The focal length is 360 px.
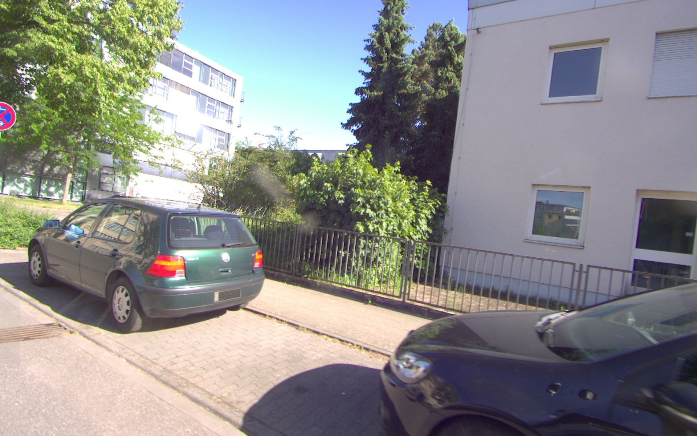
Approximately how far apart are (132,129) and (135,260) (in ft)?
93.4

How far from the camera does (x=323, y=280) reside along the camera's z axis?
23.4 ft

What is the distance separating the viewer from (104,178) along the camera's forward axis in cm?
3346

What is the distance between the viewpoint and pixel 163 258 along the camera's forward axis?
12.5 ft

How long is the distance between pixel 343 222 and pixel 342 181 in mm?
814

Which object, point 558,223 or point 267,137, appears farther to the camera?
point 267,137

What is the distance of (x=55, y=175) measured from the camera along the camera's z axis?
29452 mm

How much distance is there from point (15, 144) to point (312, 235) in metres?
28.9

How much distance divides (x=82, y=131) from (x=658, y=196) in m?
33.7

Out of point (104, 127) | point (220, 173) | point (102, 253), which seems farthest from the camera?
point (104, 127)

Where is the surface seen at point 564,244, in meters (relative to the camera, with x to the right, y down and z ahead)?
(5.56, 0.43, 9.30)

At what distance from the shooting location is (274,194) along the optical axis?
19951mm

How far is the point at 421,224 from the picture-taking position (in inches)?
369

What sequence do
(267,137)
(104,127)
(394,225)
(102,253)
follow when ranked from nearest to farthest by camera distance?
(102,253) < (394,225) < (267,137) < (104,127)

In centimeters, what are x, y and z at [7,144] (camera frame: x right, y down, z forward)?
(-2426, -564, 2533)

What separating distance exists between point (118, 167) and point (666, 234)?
124 feet

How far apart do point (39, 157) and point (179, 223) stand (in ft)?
107

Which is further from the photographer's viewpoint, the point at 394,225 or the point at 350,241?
the point at 394,225

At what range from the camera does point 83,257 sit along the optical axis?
14.4 feet

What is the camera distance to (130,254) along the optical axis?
3968mm

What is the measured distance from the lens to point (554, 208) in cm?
1170

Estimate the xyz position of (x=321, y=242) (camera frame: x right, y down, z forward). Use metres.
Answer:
(-0.59, 0.28, 7.39)

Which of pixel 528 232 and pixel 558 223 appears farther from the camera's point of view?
pixel 558 223
